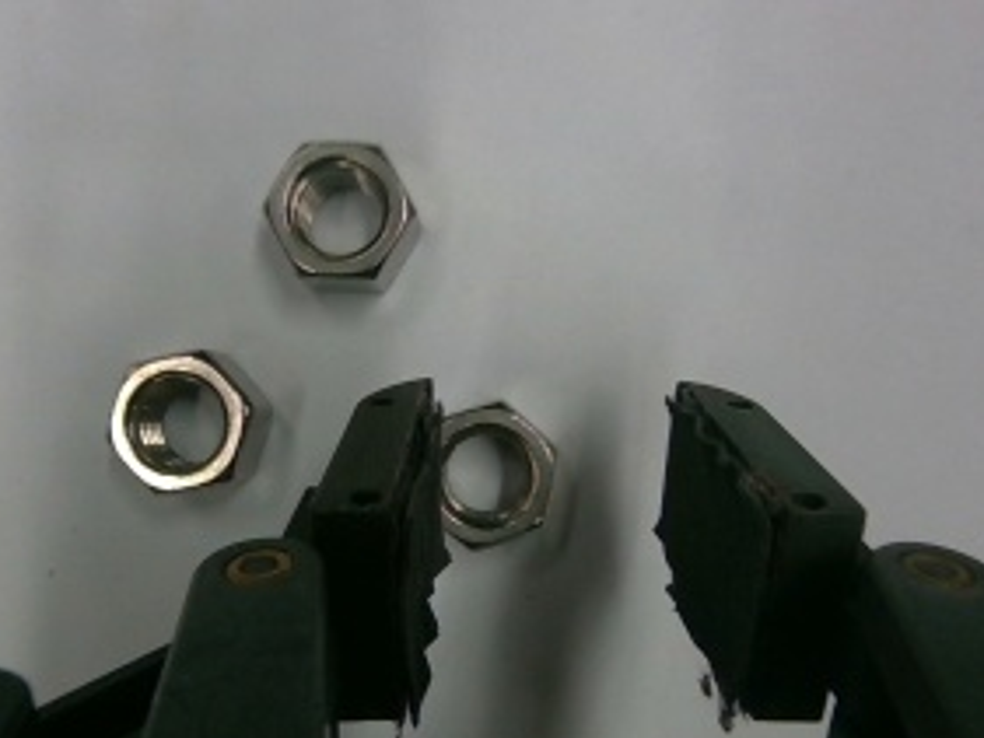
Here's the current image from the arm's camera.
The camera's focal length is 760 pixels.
If the small silver nut @ <330, 169> were turned to face the steel nut @ <481, 529>, would it be facing to the right or left in the photo?
right
If the steel nut @ <481, 529> slid into the small silver nut @ <330, 169>, which way would the small silver nut @ <330, 169> get knocked from the camera's view, left or right?
left
